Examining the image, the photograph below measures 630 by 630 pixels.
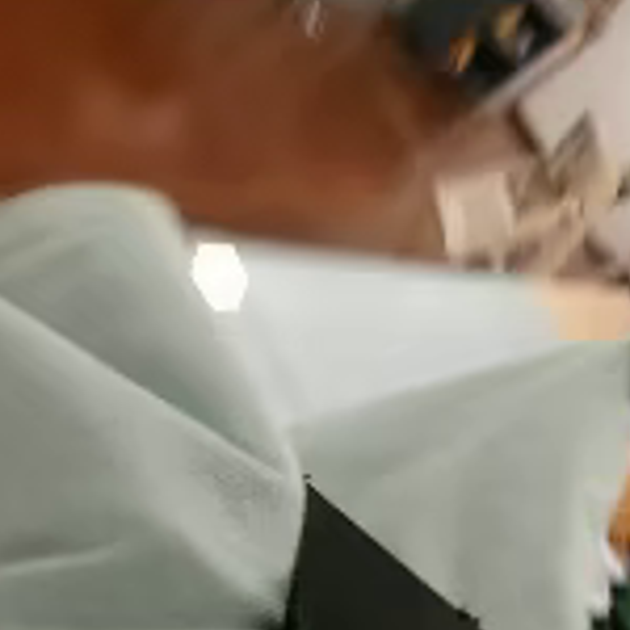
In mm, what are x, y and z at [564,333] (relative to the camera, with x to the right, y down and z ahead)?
(451, 35, 1837)

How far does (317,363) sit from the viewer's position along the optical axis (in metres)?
1.005

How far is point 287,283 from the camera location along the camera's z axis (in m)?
1.047

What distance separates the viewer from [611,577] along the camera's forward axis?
1333 millimetres

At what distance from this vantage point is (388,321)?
1.208 meters

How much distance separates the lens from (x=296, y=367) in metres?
0.966

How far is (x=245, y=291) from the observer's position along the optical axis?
3.175 feet

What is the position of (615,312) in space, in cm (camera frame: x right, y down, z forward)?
(67.3, -0.4, 228.7)

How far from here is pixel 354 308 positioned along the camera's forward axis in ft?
3.780

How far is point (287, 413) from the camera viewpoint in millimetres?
908

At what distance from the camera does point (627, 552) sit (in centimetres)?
144.9

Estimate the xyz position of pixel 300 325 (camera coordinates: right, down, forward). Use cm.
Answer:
(-1.5, 1.1, 102.0)
